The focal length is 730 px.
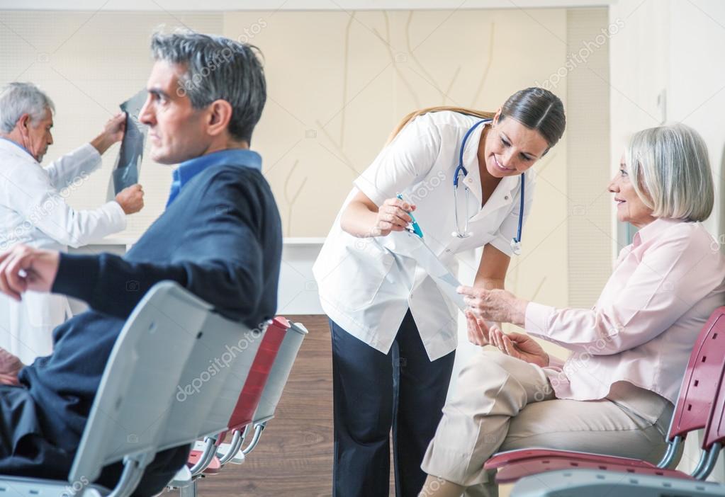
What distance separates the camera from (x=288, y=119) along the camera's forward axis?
3.40 meters

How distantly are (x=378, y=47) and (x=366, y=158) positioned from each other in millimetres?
526

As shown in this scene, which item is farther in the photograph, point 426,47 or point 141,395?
point 426,47

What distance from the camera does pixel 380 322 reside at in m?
1.67

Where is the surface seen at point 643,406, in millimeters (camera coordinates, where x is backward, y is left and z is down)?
(-1278, -488, 276)

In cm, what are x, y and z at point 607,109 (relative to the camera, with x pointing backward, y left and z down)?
(-340, -114, -64)

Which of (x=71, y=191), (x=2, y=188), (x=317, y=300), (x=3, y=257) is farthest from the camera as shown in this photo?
(x=71, y=191)

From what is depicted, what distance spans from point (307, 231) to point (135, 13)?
1.31 meters

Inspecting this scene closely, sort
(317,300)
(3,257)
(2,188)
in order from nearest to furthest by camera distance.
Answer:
1. (3,257)
2. (2,188)
3. (317,300)

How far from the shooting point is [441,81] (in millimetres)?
3424

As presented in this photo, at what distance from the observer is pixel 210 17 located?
3439mm

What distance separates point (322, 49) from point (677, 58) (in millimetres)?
1907

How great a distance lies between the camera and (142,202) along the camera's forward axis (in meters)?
2.21

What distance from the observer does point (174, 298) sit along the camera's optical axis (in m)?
0.73

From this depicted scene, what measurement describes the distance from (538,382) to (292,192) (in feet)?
7.04

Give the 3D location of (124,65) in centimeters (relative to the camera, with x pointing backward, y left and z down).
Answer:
(-344, 111, -86)

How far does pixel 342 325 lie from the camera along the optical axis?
1689 mm

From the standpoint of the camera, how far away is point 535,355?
1530 millimetres

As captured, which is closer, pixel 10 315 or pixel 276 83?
pixel 10 315

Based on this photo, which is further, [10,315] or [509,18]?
[509,18]

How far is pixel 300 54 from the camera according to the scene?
3422 mm

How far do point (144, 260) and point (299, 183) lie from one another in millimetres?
2472

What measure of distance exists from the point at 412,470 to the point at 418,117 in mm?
859
